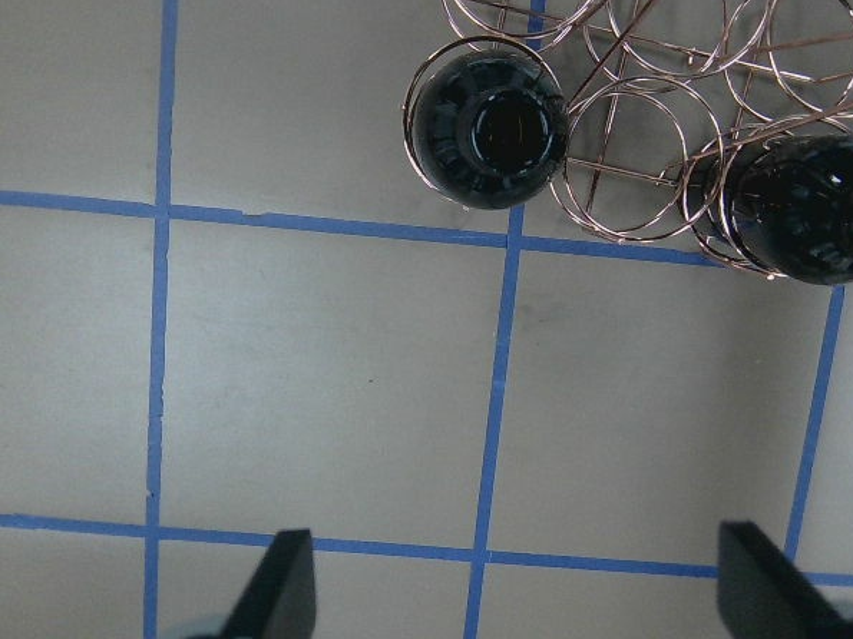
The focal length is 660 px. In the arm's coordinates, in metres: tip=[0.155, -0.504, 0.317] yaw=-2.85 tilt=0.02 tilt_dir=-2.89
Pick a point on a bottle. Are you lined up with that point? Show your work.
Bottle: pixel (489, 136)
Spot straight below the gripper: (472, 335)
Error right in the picture: about -0.002 m
Error up in the picture: about 0.103 m
Picture right, in the arm's axes = (cos(yaw), sin(yaw)) = (cos(-2.85), sin(-2.85)) = (-0.958, -0.287)
Picture up, in the arm's axes = (-sin(yaw), cos(yaw)) = (0.287, -0.958)
Move = error right * picture right + error up * picture up = -0.002 * (-0.958, -0.287) + 0.103 * (0.287, -0.958) = (0.031, -0.098) m
Target = tip + move = (0.155, -0.504) + (0.031, -0.098) = (0.186, -0.602) m
Distance to move = sqrt(0.031^2 + (-0.098)^2) = 0.103 m
Lined up (within 0.02 m)? 0.103 >= 0.02, so no
